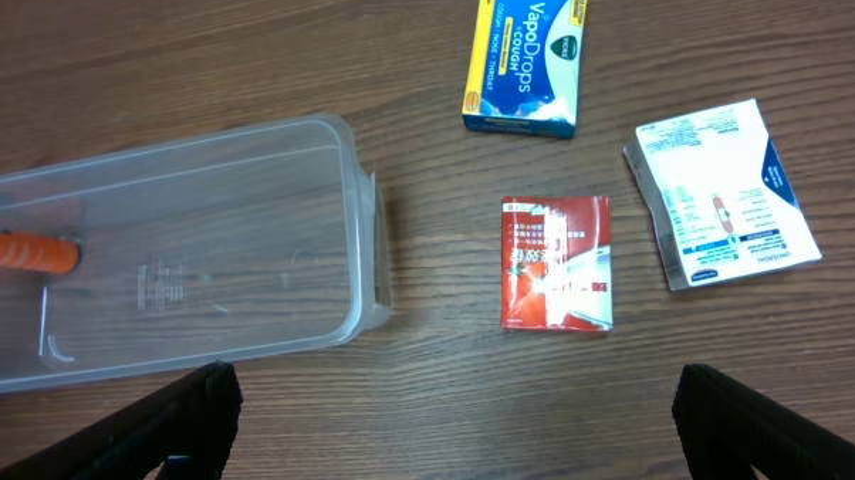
<question>If the container seen at (x=225, y=222) slid sideways at a constant speed, which way, left or right, would get it out of the photo sooner?</question>
<answer>left</answer>
<question>To set a cup down right next to the container seen at (x=225, y=222), which side of the image should it go on, left or right?</question>
<answer>left</answer>
